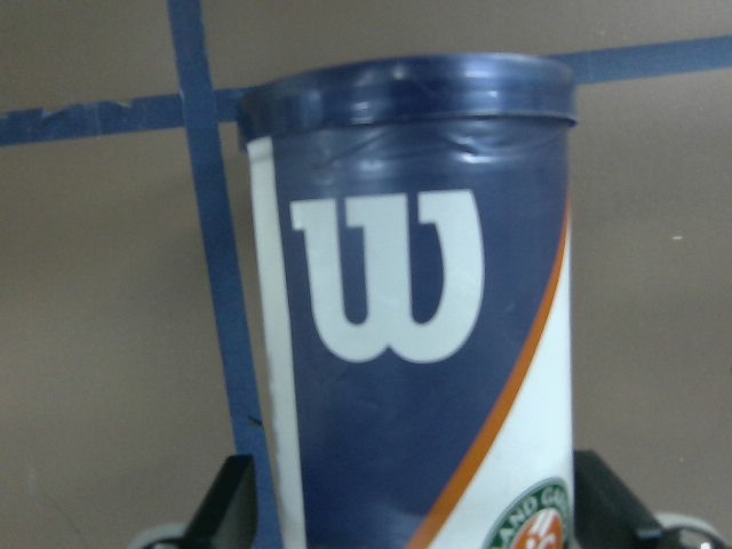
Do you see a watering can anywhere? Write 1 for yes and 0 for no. 0
What's the range from the camera to the surface at (390, 68)? ~3.6 in
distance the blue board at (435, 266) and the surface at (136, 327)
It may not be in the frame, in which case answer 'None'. None
Compare the depth of the can at (412, 287) and the surface at (586, 321); which is closer to the camera? It may not be in the frame, in which case answer 'None'. the can at (412, 287)
